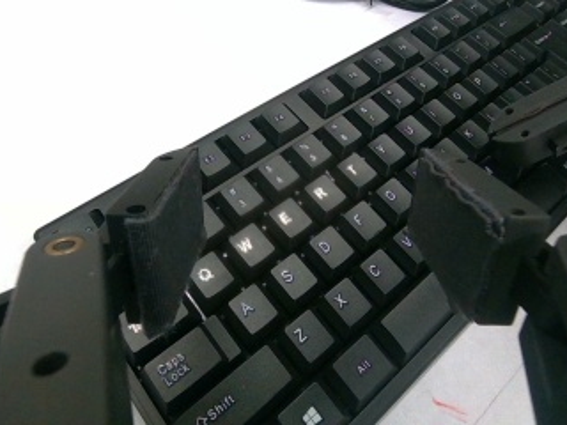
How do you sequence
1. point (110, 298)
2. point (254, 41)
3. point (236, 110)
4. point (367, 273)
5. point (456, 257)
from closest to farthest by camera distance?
point (110, 298), point (456, 257), point (367, 273), point (236, 110), point (254, 41)

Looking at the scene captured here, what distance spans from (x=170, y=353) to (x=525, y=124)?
0.16 m

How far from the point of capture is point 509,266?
7.8cm

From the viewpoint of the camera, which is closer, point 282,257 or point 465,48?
point 282,257

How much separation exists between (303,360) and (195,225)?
0.06 metres

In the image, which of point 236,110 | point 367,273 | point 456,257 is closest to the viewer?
point 456,257

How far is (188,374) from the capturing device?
0.396ft

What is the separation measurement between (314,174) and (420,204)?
0.208ft

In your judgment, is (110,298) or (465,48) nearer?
(110,298)

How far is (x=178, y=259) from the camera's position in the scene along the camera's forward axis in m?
0.09

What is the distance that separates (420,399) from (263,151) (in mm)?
116

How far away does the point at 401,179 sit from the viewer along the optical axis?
16.8 centimetres

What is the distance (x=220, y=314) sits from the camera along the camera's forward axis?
135 mm

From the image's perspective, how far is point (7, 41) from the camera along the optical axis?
202 mm

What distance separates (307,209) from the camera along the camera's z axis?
0.518 feet

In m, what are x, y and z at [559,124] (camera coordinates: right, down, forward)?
(0.107, -0.034, 0.149)

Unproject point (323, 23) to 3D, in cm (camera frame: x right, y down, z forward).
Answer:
(2.5, -11.9, 24.1)

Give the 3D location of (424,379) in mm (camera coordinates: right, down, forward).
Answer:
(54, 64, 146)

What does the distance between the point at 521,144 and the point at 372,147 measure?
0.06 meters

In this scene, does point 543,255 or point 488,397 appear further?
point 488,397

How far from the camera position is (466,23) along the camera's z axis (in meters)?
0.22

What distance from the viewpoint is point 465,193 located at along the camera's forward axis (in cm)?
8.7

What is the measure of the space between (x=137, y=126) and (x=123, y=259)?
4.95 inches
